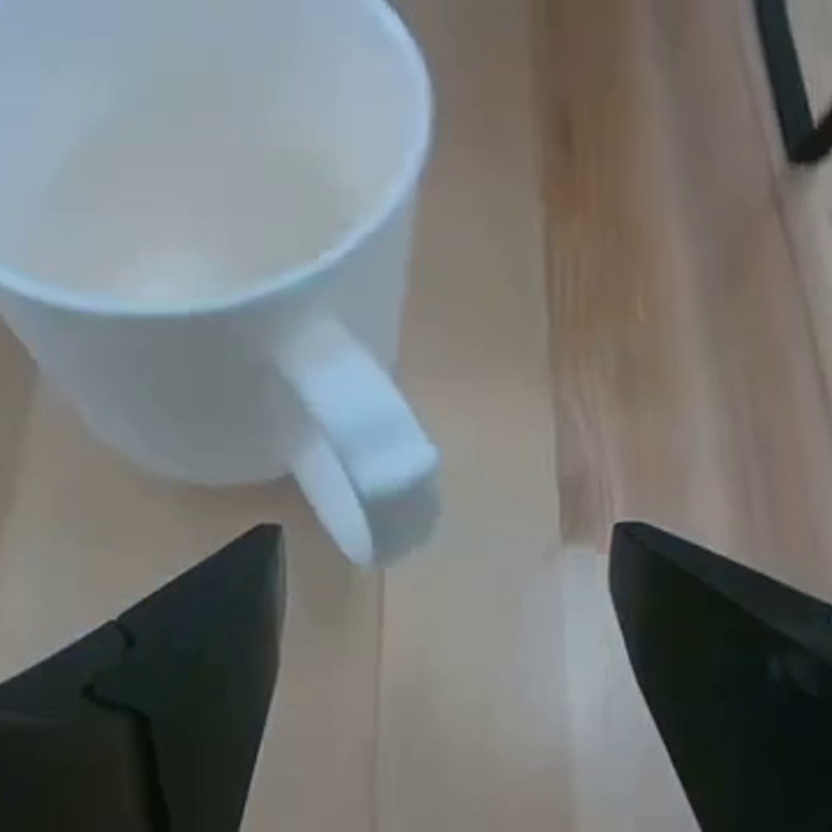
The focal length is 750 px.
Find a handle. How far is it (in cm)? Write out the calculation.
Pixel: (366, 463)
Edges: (288, 343), (417, 546)
Size in the image = √((417 - 288)² + (546 - 343)²) = 241 px
Real size ≈ 4.1 cm
Depth = focal length · real size / size in the image = 750 · 4.1 / 241 = 12.8 cm
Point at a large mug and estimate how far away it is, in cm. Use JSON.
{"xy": [160, 149], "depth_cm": 16.7}
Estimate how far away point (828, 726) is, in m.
0.06
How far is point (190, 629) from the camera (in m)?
0.07
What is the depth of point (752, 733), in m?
0.07
